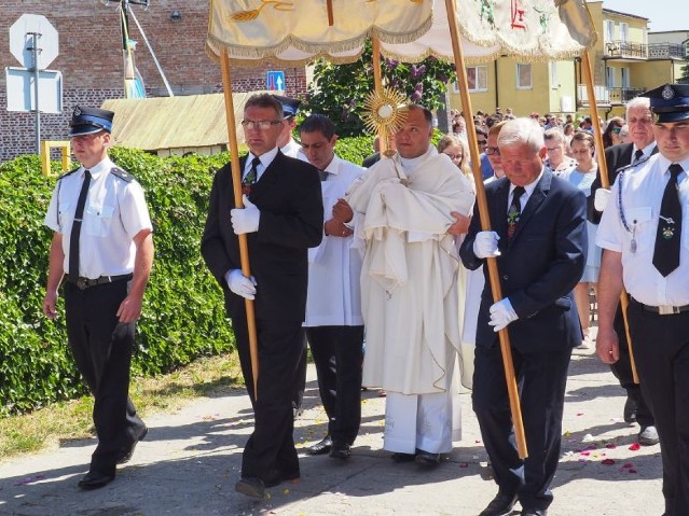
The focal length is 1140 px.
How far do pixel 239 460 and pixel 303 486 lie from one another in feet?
2.56

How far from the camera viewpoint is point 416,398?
7031 mm

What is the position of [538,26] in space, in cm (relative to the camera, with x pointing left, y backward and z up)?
(-123, -730, 148)

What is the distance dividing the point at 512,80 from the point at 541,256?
58735 millimetres

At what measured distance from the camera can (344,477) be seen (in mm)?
6788

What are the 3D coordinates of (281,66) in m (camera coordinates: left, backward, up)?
(0.48, -8.72, 1.47)

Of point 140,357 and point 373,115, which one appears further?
point 140,357

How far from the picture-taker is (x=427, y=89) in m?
17.5

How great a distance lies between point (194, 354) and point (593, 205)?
4504mm

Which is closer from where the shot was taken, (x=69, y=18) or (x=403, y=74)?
(x=403, y=74)

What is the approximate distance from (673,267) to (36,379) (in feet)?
16.9

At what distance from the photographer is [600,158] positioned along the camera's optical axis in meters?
7.38

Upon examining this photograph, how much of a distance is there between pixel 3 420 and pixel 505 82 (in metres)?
57.5

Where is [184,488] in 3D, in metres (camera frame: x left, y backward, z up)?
(0.93, -6.66, -1.35)

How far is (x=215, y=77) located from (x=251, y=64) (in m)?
27.8

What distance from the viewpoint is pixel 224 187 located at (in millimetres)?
6608

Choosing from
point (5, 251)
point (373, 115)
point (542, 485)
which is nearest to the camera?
point (542, 485)

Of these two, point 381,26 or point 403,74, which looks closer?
point 381,26

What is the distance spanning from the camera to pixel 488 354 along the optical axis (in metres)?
5.90

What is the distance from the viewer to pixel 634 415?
25.9 feet

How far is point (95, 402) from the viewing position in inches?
265

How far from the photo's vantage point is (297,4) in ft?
23.0

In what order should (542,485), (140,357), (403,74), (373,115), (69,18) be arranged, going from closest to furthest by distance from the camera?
1. (542,485)
2. (373,115)
3. (140,357)
4. (403,74)
5. (69,18)
